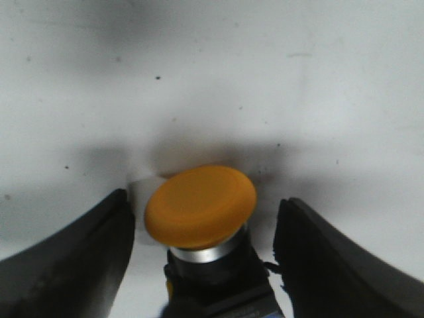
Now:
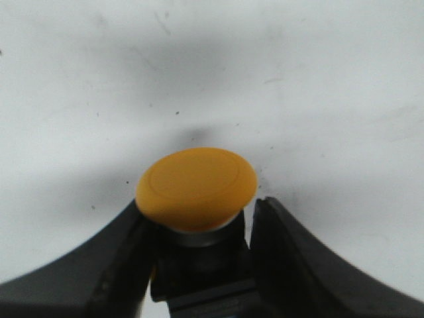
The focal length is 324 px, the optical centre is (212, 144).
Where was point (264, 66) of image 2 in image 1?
[293, 30]
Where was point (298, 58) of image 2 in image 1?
[340, 27]
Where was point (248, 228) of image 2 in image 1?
hidden
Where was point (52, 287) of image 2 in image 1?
on the gripper
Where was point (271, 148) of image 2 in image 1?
[278, 144]
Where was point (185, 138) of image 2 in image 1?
[165, 116]
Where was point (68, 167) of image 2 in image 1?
out of view
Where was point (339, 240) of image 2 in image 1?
hidden
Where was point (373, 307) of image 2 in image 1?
on the gripper
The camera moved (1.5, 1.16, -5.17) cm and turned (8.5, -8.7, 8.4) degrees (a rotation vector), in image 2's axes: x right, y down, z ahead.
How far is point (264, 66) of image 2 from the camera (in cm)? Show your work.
Match in image 1: (293, 30)
Lens distortion: small
Without the rotation = (293, 30) rotated by (-8.5, 8.7, -8.4) degrees = (328, 64)
Disparity in x = 328 - 264 = 64 px
Pixels from centre = 328 - 212 = 116 px
Depth = (focal length × move right - pixels from centre × move ahead) / disparity = (324 × 1.5 - 116 × (-5.17)) / 64 = (486 - (-599.72)) / 64 = 1085.72 / 64 = 17.0 cm
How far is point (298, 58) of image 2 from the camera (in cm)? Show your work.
Match in image 1: (340, 27)
Lens distortion: small
Without the rotation = (340, 27) rotated by (-8.5, 8.7, -8.4) degrees = (377, 52)
Disparity in x = 377 - 298 = 79 px
Pixels from centre = 377 - 212 = 165 px
Depth = (focal length × move right - pixels from centre × move ahead) / disparity = (324 × 1.5 - 165 × (-5.17)) / 79 = (486 - (-853.05)) / 79 = 1339.05 / 79 = 16.9 cm
